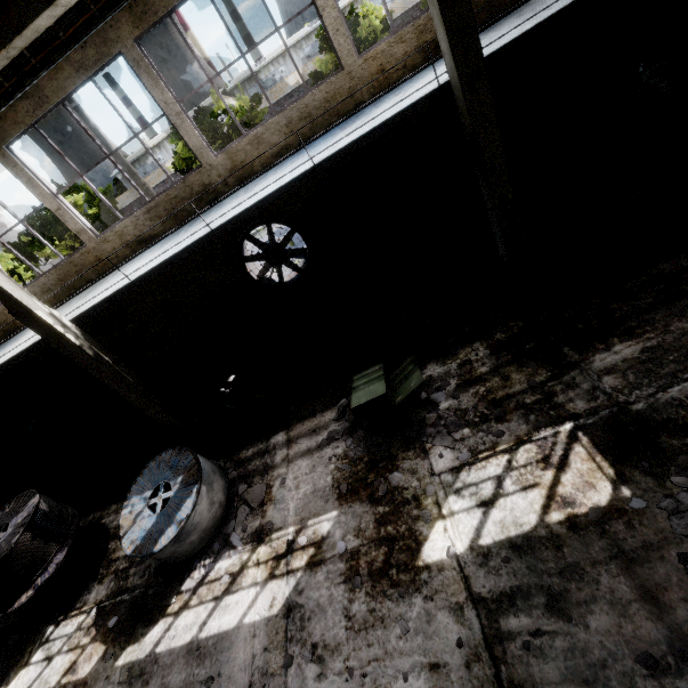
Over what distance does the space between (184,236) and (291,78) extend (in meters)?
27.5

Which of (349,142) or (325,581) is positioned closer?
(325,581)

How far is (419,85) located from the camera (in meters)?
7.57

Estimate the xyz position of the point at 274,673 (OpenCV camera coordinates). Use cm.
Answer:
(-97, 456, 509)

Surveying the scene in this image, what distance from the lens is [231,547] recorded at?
6.89m

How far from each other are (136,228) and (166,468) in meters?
6.52

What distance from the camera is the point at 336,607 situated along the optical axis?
530 cm

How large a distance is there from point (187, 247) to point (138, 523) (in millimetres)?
5711

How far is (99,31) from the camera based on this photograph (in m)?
7.45

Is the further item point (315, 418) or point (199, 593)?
point (315, 418)

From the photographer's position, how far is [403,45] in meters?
8.20

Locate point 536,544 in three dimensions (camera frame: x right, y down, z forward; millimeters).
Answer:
(2423, 2531, 4689)

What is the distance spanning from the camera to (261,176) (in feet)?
30.8

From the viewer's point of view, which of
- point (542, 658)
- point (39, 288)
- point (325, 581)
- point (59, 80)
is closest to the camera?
point (542, 658)

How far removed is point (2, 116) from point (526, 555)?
13.2 m

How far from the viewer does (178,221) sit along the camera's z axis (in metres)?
9.92

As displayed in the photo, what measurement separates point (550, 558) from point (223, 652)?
4982 millimetres

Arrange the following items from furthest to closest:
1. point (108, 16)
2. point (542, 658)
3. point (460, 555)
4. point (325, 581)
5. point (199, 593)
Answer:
point (108, 16), point (199, 593), point (325, 581), point (460, 555), point (542, 658)

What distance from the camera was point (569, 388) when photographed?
19.3ft

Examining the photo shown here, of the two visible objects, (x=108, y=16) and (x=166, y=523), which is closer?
(x=166, y=523)

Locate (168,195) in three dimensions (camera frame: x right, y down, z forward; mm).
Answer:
(-4652, -3915, 9489)

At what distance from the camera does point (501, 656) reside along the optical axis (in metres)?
4.14

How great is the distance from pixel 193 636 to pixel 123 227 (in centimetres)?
956
